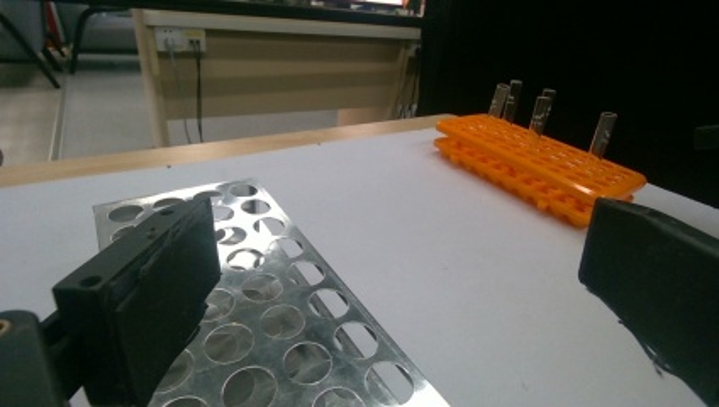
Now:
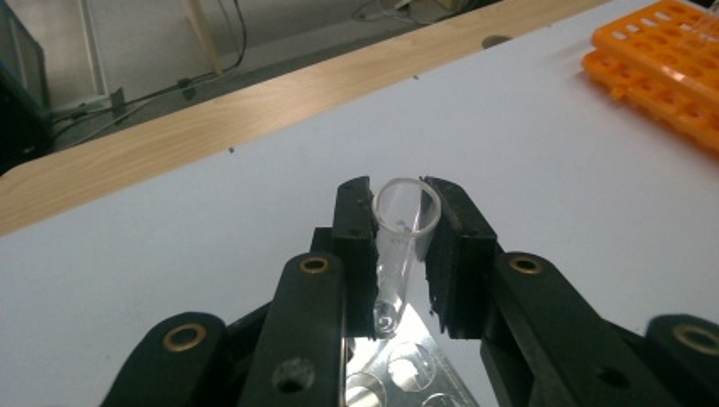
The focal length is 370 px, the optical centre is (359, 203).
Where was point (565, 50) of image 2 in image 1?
[428, 141]
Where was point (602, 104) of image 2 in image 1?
[447, 166]
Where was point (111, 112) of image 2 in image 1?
hidden
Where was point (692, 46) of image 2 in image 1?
[494, 133]
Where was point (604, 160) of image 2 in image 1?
[443, 191]
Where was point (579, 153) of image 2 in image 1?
[426, 187]
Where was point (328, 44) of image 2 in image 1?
hidden
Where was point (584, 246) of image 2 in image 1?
[418, 229]
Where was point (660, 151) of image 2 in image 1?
[481, 190]
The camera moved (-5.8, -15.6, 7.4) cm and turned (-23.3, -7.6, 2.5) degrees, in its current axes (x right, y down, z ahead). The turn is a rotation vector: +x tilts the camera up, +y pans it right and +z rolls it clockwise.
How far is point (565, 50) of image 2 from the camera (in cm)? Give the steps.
Same point in image 1: (428, 141)
Lens distortion: small
Without the rotation = (428, 141) rotated by (23.3, 7.6, -2.5) degrees = (491, -47)
Parallax in y = -47 - 50 = -97 px
Pixels from centre = -47 - 203 = -250 px
Depth = (focal length × move down - pixels from centre × move ahead) / parallax = (370 × (-15.6) - (-250) × 7.4) / (-97) = (-5772 - (-1850)) / (-97) = -3922 / (-97) = 40.4 cm
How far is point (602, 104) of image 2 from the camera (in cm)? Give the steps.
Same point in image 1: (447, 166)
Lens distortion: small
Without the rotation = (447, 166) rotated by (23.3, 7.6, -2.5) degrees = (513, -14)
Parallax in y = -14 - 104 = -118 px
Pixels from centre = -14 - 203 = -217 px
Depth = (focal length × move down - pixels from centre × move ahead) / parallax = (370 × (-15.6) - (-217) × 7.4) / (-118) = (-5772 - (-1605.8)) / (-118) = -4166.2 / (-118) = 35.3 cm
